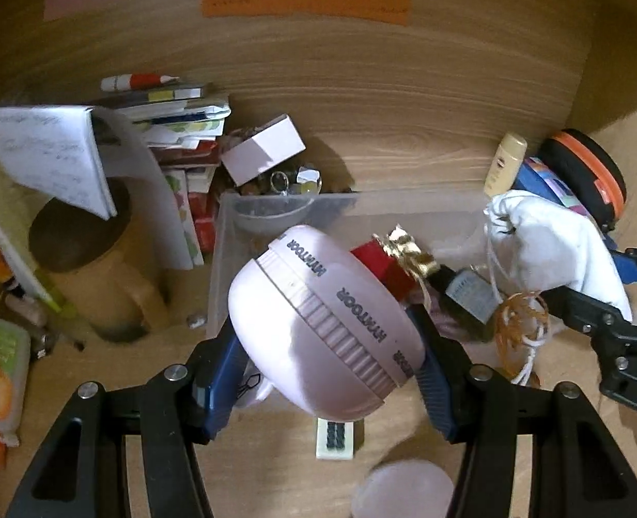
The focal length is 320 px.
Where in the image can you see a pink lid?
(402, 501)

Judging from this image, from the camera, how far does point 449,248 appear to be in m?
0.333

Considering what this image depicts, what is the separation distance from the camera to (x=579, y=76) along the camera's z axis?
0.975 ft

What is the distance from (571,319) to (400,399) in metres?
0.144

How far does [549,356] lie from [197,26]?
1.532 ft

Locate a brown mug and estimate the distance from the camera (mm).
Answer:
(87,274), 162 mm

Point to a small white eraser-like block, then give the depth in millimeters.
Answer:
[336,437], 190 millimeters

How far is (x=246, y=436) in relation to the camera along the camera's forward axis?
7.85 inches

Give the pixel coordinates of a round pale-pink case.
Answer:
[324,325]

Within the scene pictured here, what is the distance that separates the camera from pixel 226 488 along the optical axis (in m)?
0.170

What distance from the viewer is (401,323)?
0.276ft

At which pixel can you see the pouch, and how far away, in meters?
(552,248), 0.125 meters

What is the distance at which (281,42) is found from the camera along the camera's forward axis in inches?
9.93

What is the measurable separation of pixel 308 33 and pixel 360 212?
18.4 cm

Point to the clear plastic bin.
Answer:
(355, 212)

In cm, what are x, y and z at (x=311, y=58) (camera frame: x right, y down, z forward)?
(-0.9, -19.9, 27.1)

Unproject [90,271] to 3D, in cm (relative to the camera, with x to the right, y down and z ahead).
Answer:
(-14.4, 1.1, 16.2)

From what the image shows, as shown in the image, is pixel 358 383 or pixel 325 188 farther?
pixel 325 188

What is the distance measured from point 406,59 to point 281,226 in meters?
0.224

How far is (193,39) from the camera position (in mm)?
231

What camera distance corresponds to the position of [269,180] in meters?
0.287

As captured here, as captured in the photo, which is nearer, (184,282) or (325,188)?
(184,282)

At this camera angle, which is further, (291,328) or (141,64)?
(141,64)
